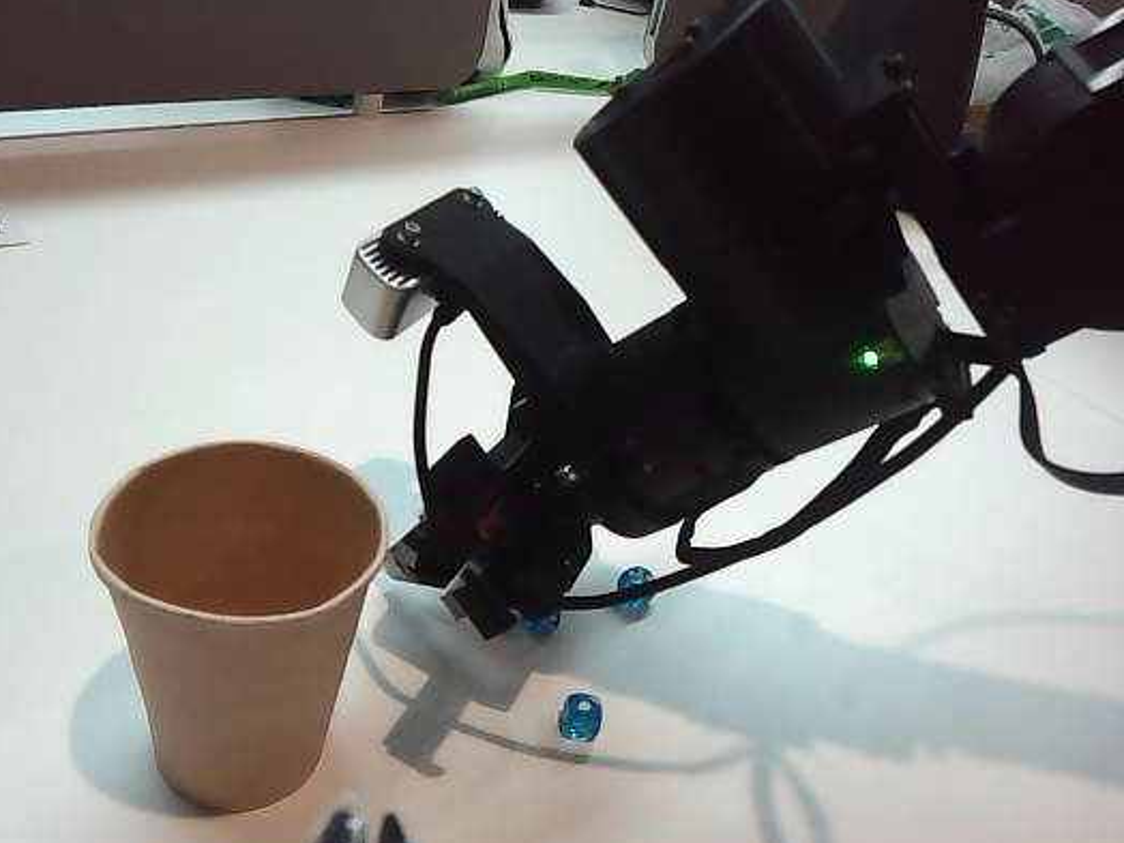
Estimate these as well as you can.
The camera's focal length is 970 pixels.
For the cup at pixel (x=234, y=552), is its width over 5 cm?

yes

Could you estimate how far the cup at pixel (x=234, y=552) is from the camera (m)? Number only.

0.303

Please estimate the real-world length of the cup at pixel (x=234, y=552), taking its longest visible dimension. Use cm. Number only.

10.4

